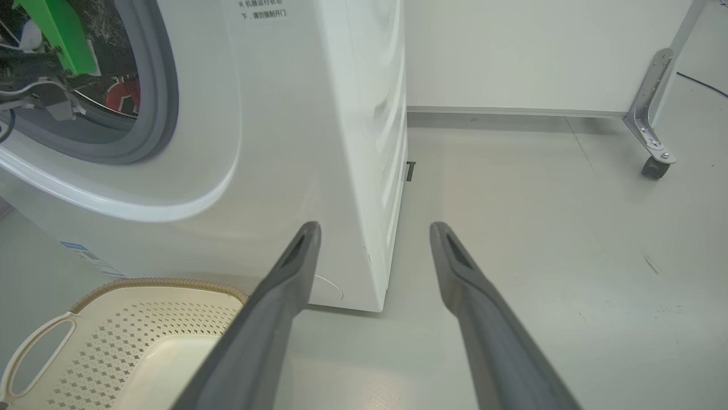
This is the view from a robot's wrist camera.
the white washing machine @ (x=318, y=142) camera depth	8.2 in
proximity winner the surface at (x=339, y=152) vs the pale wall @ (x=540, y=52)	the surface at (x=339, y=152)
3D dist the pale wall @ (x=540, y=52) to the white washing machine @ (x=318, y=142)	25.8 in
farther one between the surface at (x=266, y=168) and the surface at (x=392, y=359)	the surface at (x=392, y=359)
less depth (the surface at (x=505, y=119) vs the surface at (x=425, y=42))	the surface at (x=425, y=42)
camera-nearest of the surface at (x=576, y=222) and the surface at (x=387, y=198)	the surface at (x=387, y=198)
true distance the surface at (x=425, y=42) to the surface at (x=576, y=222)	20.0 in
